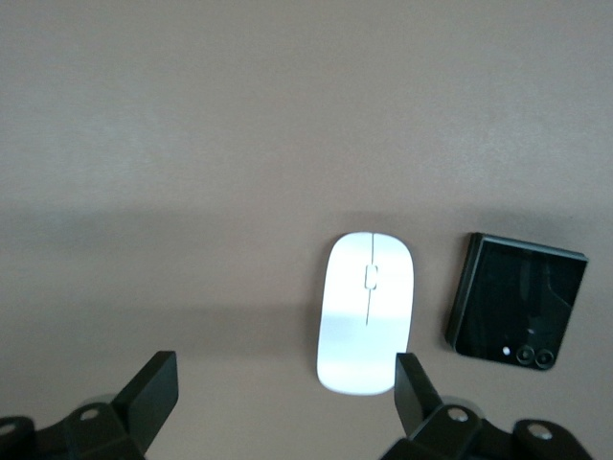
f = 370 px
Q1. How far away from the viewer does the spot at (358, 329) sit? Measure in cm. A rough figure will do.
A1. 23

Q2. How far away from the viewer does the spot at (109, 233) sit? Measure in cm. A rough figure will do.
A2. 25

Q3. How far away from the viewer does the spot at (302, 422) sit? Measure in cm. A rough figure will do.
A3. 27

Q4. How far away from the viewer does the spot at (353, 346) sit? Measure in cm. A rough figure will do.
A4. 24

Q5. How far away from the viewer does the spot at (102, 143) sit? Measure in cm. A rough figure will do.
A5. 24

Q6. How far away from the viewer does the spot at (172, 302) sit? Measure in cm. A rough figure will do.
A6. 26

